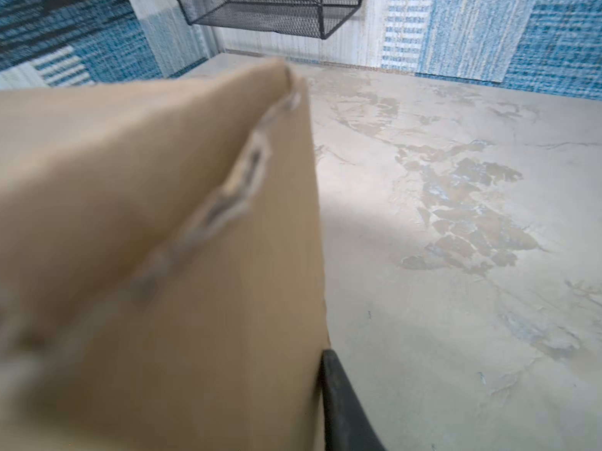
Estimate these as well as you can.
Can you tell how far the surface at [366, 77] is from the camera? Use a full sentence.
The camera sees the surface at [366, 77] at a depth of 45.3 centimeters.
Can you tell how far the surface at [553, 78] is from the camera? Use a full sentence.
The camera sees the surface at [553, 78] at a depth of 37.4 centimeters.
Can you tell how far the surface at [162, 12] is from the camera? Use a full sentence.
The camera sees the surface at [162, 12] at a depth of 55.4 centimeters.
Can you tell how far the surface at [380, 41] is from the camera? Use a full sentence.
The camera sees the surface at [380, 41] at a depth of 46.3 centimeters.
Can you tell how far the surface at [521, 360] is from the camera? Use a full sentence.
The camera sees the surface at [521, 360] at a depth of 17.5 centimeters.
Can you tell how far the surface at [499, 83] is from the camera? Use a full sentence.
The camera sees the surface at [499, 83] at a depth of 41.0 centimeters.
